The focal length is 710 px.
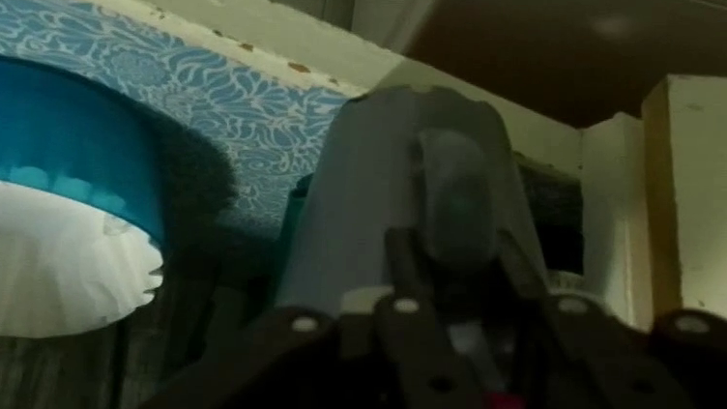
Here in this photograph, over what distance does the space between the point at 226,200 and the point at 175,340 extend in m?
0.118

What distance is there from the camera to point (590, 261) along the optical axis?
27.8 cm

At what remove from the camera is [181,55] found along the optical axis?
0.736 ft

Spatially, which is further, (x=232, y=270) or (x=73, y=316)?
(x=232, y=270)

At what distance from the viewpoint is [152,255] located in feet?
0.852

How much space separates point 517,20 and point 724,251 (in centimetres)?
16.4

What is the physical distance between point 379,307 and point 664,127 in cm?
16.4

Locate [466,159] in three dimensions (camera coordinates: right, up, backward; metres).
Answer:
(0.023, 0.010, -0.162)

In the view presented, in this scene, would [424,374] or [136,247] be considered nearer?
[424,374]

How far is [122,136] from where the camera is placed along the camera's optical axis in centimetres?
24.7

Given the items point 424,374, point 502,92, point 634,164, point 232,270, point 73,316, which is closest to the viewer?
point 424,374

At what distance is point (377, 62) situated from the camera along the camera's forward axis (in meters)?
0.246

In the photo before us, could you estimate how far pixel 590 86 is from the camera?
15.59 inches

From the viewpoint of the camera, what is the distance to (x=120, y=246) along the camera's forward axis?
0.270 metres

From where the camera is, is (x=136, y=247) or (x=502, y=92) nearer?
(x=136, y=247)

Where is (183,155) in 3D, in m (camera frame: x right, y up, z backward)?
(-0.077, 0.021, -0.297)

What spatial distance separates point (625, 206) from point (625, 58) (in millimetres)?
133

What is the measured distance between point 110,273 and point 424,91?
0.490 ft

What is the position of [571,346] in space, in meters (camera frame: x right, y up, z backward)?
(0.033, -0.023, -0.115)

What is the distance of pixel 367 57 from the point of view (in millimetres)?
243

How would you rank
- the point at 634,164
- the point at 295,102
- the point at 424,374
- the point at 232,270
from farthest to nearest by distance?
1. the point at 232,270
2. the point at 634,164
3. the point at 295,102
4. the point at 424,374

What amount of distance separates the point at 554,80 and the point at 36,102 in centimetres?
27.1

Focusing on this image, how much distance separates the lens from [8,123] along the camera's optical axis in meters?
0.220
